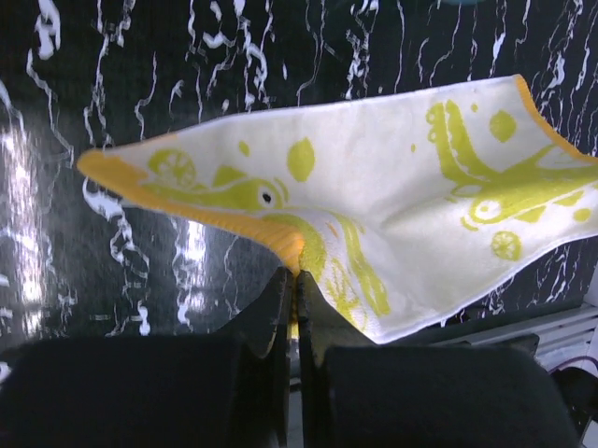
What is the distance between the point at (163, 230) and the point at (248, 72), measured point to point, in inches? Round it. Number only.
6
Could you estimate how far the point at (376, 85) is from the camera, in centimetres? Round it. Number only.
35
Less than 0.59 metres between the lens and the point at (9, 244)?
yes
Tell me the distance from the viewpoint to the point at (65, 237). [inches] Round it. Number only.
11
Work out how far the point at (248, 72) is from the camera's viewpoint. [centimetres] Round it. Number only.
29
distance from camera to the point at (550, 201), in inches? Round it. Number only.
14
